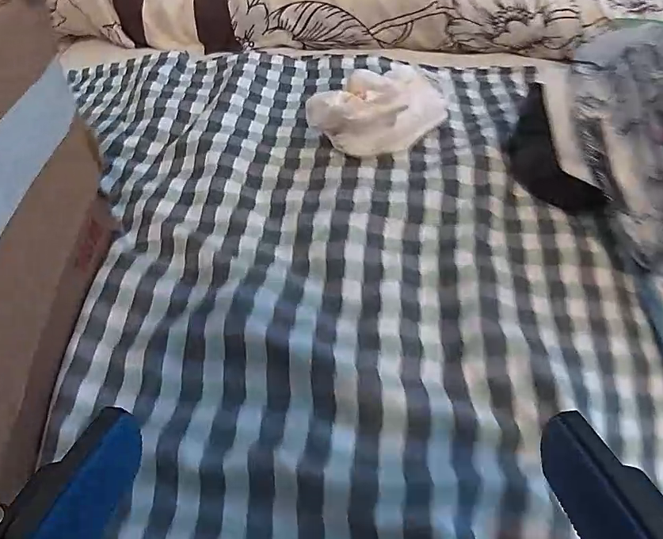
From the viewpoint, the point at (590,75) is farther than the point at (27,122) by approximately six centimetres.
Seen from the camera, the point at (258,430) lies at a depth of eighteen centimetres.
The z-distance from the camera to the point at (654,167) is nineteen centimetres.
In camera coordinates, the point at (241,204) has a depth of twenty-six centimetres.
